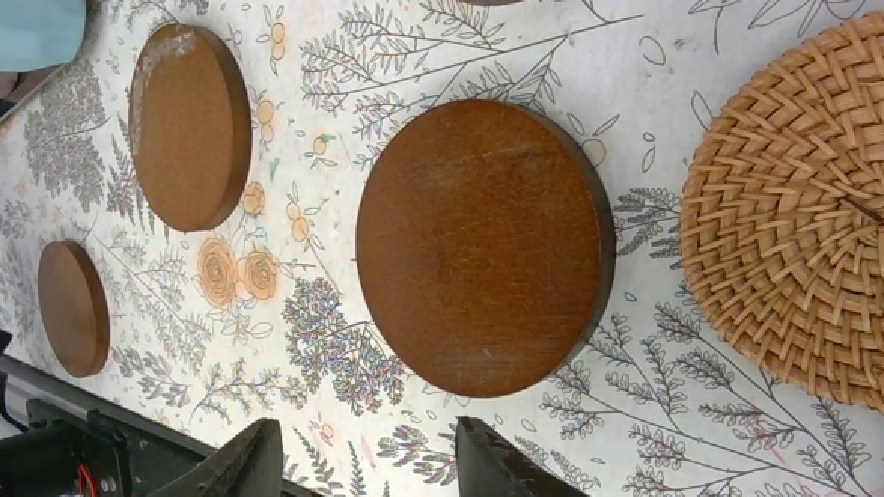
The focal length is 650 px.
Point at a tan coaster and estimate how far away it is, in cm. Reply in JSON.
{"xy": [484, 219], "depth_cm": 23.2}
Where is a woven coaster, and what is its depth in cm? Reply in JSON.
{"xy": [842, 207], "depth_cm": 16.4}
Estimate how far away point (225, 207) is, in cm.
34.8
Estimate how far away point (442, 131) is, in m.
0.237
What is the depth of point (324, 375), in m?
0.328
